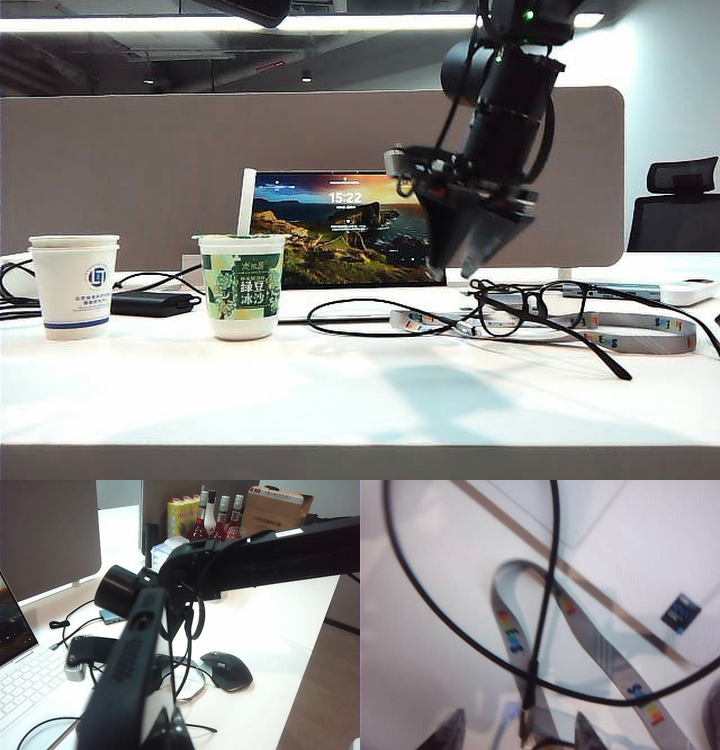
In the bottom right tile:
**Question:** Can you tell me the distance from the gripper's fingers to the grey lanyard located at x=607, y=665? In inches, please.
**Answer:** 2.8 inches

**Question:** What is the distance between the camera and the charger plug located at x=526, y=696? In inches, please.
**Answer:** 5.8 inches

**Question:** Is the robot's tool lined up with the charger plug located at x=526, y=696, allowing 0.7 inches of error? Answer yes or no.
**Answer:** no

